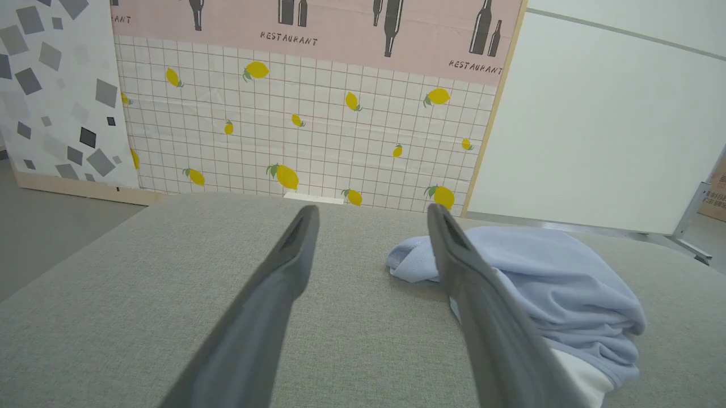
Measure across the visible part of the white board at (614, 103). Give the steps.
Physical span: about 80.1 cm
Edges: (585, 224), (631, 37)
Apparent span = sqrt((631 - 585)^2 + (224 - 37)^2) = 193 px
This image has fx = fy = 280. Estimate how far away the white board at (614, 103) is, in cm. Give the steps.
Distance from the camera = focal length * physical span / apparent span = 280 * 80.1 / 193 = 116.2 cm
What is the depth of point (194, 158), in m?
1.02
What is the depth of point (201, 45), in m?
0.87
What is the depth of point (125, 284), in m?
0.29
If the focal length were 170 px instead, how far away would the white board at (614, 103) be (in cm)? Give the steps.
Distance from the camera = focal length * physical span / apparent span = 170 * 80.1 / 193 = 70.6 cm
